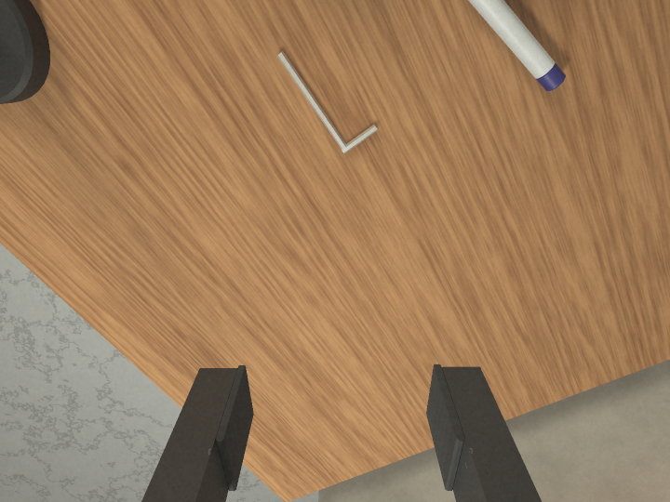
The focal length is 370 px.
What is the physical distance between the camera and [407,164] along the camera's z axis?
30.3cm

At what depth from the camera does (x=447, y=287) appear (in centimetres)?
35.5

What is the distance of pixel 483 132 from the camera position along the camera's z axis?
0.29 m

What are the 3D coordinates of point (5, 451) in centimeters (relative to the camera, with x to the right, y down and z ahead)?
(-158.0, 96.0, 177.2)

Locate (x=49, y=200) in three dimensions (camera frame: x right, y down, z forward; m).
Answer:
(-0.243, -0.043, 0.315)

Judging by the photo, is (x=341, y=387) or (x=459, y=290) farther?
(x=341, y=387)

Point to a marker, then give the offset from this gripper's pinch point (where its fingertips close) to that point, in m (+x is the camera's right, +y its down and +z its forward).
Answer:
(520, 42), offset (0.125, -0.182, 0.146)

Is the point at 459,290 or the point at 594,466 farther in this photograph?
the point at 594,466

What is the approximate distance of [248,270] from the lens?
346 millimetres

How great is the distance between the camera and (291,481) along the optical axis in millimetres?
484

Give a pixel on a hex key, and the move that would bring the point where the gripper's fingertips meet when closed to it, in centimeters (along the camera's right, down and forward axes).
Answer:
[320, 111], offset (-1.2, -14.6, 17.4)

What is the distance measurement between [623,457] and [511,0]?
50.0 centimetres

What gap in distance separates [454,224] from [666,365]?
1.329 ft

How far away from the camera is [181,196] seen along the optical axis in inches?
12.36

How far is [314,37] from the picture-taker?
26.3 cm

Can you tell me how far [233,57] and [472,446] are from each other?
0.926 ft

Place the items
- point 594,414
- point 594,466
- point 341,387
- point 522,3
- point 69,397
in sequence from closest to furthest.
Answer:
1. point 522,3
2. point 341,387
3. point 594,466
4. point 594,414
5. point 69,397

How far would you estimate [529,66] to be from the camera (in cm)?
26.2
